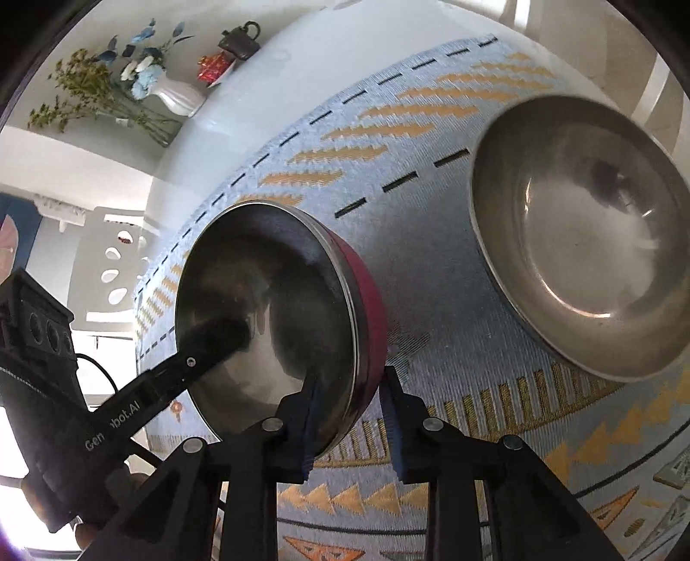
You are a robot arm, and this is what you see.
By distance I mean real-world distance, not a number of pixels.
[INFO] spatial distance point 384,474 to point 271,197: 24.4 cm
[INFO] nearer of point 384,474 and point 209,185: point 384,474
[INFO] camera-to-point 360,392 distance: 8.7 cm
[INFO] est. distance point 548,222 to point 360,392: 12.0 cm
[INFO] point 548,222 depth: 10.0 cm
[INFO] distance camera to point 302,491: 16.9 cm
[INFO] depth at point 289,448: 6.8 cm
